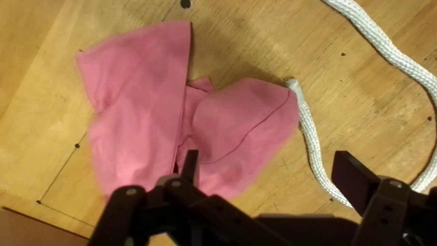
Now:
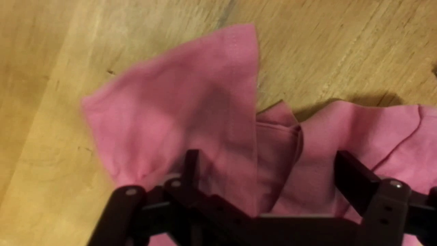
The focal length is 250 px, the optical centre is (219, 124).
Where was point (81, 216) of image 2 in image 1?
[54, 139]
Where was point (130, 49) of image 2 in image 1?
[96, 38]
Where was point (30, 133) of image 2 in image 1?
[24, 80]
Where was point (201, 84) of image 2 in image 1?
[139, 68]
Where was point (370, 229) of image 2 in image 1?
on the gripper
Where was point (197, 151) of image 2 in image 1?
moved
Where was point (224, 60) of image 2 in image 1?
[155, 56]
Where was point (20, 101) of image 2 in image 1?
[18, 59]
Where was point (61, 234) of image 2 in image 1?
[39, 149]
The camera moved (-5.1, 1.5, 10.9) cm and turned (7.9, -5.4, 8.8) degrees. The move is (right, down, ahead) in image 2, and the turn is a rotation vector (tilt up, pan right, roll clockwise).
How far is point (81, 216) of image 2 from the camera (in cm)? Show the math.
In image 1: (54, 139)
Lens distortion: small
Corrected for the turn = (54, 139) rotated by (-7.9, 5.4, -8.8) degrees = (89, 195)
Shift in y = 195 − 216 = -21 px
Pixels from centre = 195 − 124 = 71 px
Depth = (focal length × move down − pixels from centre × move ahead) ÷ shift = (250 × 1.5 − 71 × 10.9) ÷ (-21) = (375 − 773.9) ÷ (-21) = -398.9 ÷ (-21) = 19.0 cm
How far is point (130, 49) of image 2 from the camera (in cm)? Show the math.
In image 1: (96, 38)
Lens distortion: small
Corrected for the turn = (96, 38) rotated by (-7.9, 5.4, -8.8) degrees = (119, 94)
Shift in y = 94 − 49 = 45 px
Pixels from centre = 94 − 124 = -30 px
Depth = (focal length × move down − pixels from centre × move ahead) ÷ shift = (250 × 1.5 − (-30) × 10.9) ÷ 45 = (375 − (-327)) ÷ 45 = 702 ÷ 45 = 15.6 cm
